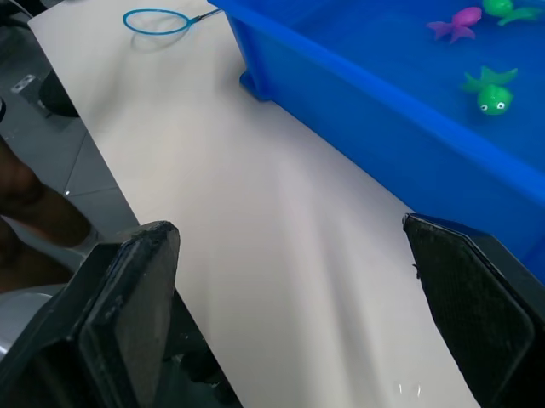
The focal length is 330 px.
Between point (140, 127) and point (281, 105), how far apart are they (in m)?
0.14

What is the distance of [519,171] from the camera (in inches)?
4.94

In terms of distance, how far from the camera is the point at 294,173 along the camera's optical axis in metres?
0.24

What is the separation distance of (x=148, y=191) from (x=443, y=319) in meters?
0.25

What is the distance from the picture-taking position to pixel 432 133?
0.14 m

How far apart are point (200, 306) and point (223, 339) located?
0.03 meters

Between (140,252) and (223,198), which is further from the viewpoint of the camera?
(223,198)

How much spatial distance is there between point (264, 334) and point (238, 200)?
3.79 inches

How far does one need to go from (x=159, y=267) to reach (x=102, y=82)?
384mm

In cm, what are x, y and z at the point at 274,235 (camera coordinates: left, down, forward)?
(-0.1, 2.3, 22.2)

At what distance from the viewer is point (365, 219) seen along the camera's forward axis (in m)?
0.21

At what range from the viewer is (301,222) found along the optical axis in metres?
0.22

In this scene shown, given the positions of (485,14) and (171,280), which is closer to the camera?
(171,280)

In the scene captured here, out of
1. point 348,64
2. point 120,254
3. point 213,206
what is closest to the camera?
point 120,254

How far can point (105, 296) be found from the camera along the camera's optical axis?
2.26 inches

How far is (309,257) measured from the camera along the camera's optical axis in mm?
208

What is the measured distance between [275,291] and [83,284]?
154 millimetres

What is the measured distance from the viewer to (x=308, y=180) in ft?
0.77

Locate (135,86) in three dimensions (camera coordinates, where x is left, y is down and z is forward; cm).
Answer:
(14.9, -12.5, 36.0)

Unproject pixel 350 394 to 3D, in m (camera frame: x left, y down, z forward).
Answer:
(-0.039, 0.098, 0.166)

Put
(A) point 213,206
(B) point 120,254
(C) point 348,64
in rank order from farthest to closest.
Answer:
(A) point 213,206 > (C) point 348,64 > (B) point 120,254

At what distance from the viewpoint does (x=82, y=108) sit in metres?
0.37

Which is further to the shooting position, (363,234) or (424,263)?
(363,234)
